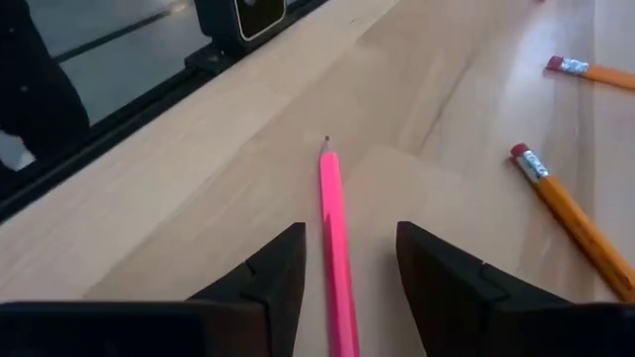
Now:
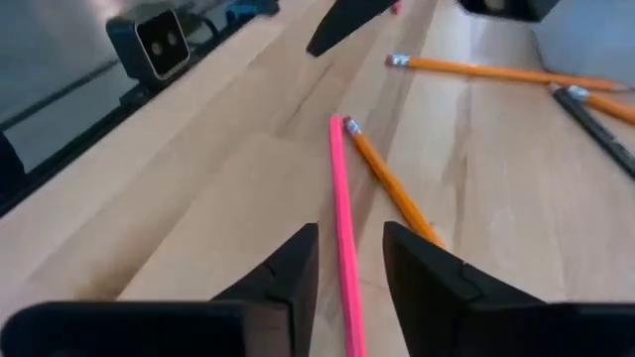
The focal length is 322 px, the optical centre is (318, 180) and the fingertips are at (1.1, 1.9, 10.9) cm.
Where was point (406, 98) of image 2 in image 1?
[593, 127]
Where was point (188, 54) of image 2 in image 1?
[283, 11]
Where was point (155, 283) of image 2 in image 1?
out of view
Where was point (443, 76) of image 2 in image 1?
[630, 96]
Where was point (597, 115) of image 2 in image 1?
out of view
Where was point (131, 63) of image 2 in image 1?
[210, 15]
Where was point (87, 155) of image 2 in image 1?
[146, 132]
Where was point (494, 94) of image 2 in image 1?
out of view
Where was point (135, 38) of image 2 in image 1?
out of view
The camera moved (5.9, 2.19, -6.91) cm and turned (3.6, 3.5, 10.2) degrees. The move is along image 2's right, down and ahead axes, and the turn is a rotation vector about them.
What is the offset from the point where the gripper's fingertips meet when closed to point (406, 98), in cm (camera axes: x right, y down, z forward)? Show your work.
In image 1: (593, 127)
Lens distortion: small
Corrected for the turn = (593, 127) rotated by (-3.6, -3.5, -10.2) degrees = (547, 106)
Shift in x = 547 - 406 = 141 px
Pixels from centre = 547 - 318 = 229 px
Depth = (focal length * move right - pixels from centre * move ahead) / shift = (322 * 5.9 - 229 * (-6.91)) / 141 = (1899.8 - (-1582.39)) / 141 = 3482.19 / 141 = 24.7 cm
Right of the camera = (x - centre x) * depth / focal length = (406 - 318) * 24.7 / 322 = 6.8 cm
Down from the camera = (y - centre y) * depth / focal length = (98 - 180) * 24.7 / 322 = -6.3 cm
From the fingertips = (right, down, depth) - fingertips = (6.8, -6.3, 24.7) - (1.1, 1.9, 10.9) = (5.7, -8.2, 13.8) cm
Between the fingers? no
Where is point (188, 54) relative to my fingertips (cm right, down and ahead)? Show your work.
In image 1: (283, 11)
Lens distortion: small
Corrected for the turn = (283, 11) rotated by (-3.6, -3.5, -10.2) degrees = (237, 45)
Shift in x = 237 - 188 = 49 px
Pixels from centre = 237 - 318 = -81 px
Depth = (focal length * move right - pixels from centre * move ahead) / shift = (322 * 5.9 - (-81) * (-6.91)) / 49 = (1899.8 - 559.71) / 49 = 1340.09 / 49 = 27.3 cm
Right of the camera: about -11.2 cm
Down from the camera: about -10.8 cm
From the fingertips = (right, down, depth) - fingertips = (-11.2, -10.8, 27.3) - (1.1, 1.9, 10.9) = (-12.3, -12.7, 16.4) cm
Between the fingers? no
